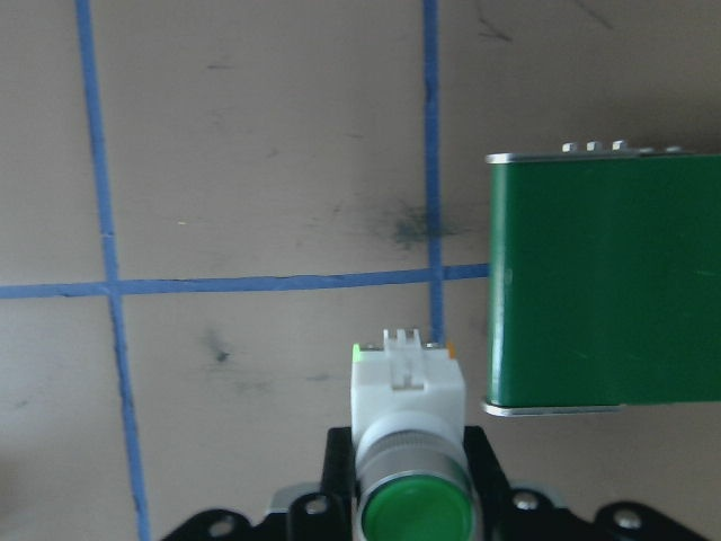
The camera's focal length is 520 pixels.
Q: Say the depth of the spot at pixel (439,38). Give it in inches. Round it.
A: Approximately 14 inches
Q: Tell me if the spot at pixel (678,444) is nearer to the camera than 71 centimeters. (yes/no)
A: Yes
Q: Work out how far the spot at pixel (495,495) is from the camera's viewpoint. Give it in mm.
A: Approximately 120 millimeters
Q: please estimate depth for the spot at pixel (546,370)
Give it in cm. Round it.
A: Approximately 32 centimeters
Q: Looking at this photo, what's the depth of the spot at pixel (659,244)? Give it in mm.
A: Approximately 304 millimeters
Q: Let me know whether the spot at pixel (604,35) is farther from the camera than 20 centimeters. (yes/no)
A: Yes
